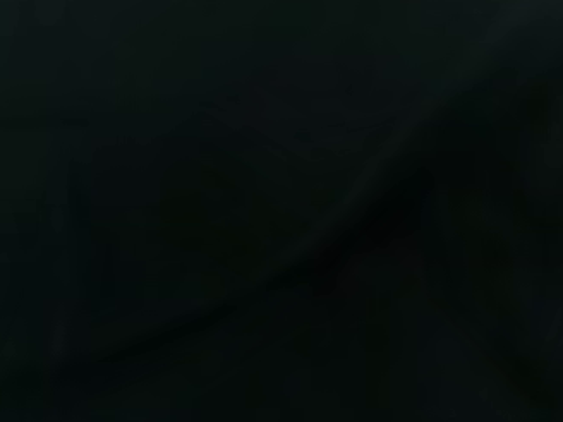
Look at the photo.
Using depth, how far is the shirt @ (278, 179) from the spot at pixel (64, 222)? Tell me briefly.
Approximately 7.4 cm.
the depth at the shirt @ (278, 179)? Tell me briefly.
Looks like 31.2 cm.
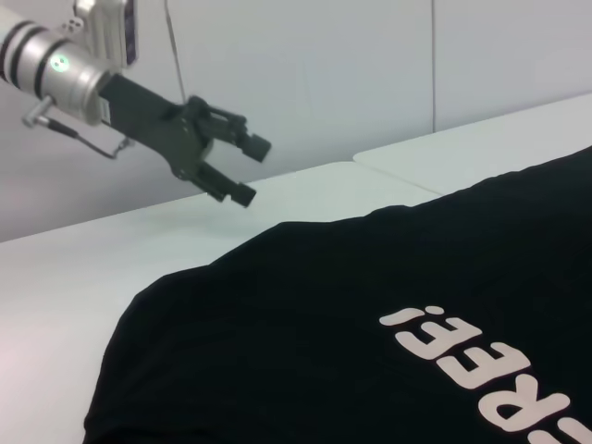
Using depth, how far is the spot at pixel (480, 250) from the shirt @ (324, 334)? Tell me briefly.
Approximately 18.1 cm.
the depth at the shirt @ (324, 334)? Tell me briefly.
Looks like 40.1 cm.
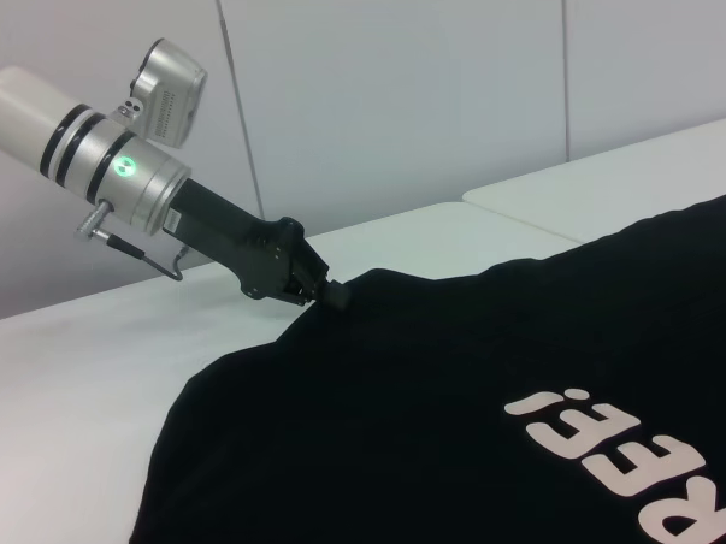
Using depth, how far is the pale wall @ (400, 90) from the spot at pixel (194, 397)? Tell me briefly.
Approximately 48.8 cm.
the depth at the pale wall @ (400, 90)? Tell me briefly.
Looks like 83.0 cm.
